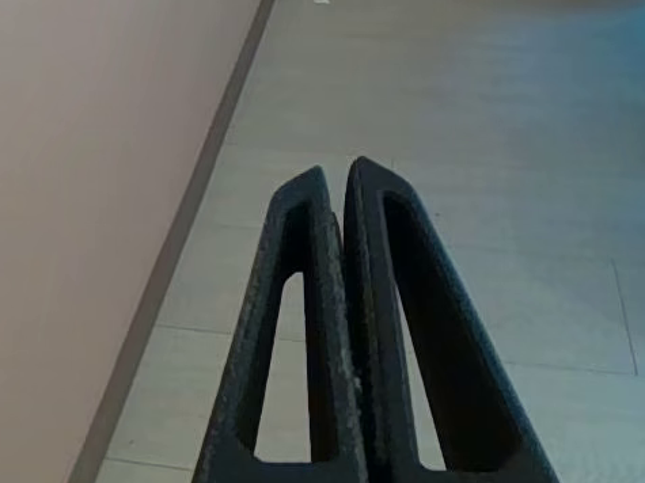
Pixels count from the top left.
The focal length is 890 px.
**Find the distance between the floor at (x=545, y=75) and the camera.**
Somewhere near 1559 mm.

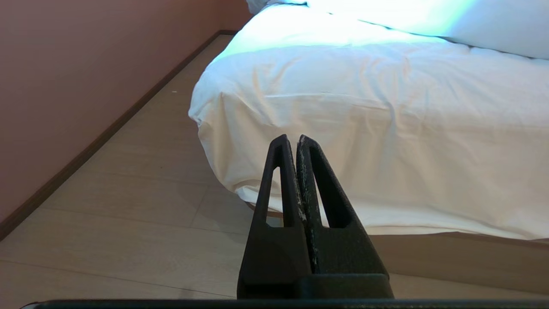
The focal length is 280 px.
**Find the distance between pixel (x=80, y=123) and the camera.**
Somewhere near 1136 mm.

